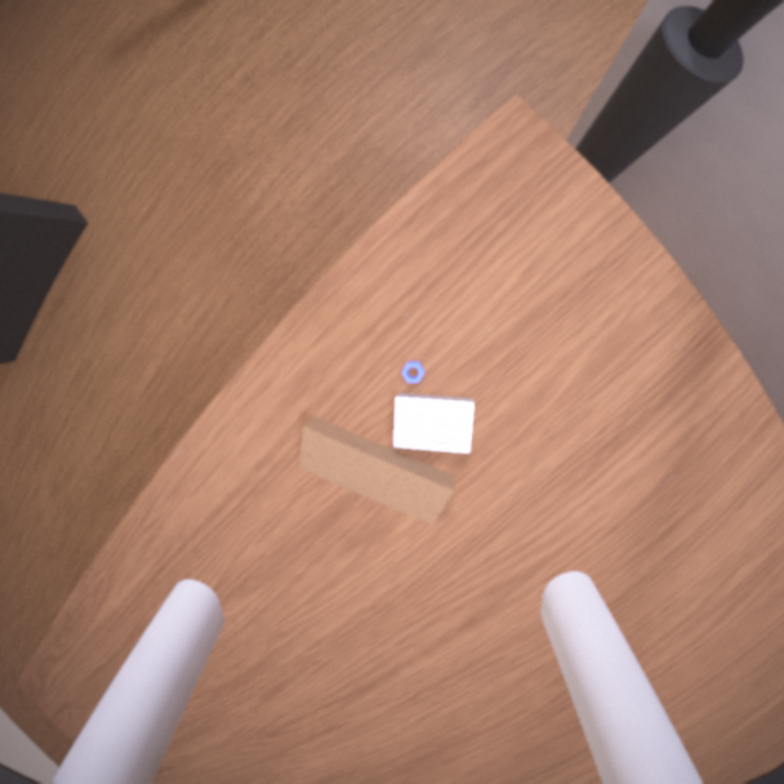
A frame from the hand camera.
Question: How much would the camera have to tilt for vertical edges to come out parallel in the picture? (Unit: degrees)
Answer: 76

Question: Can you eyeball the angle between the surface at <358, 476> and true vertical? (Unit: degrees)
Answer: 57

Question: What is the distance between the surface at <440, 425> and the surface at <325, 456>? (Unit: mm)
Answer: 105

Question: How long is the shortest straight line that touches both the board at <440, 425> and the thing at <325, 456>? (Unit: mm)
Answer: 9

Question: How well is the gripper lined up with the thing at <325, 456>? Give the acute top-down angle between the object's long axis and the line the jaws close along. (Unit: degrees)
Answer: 24

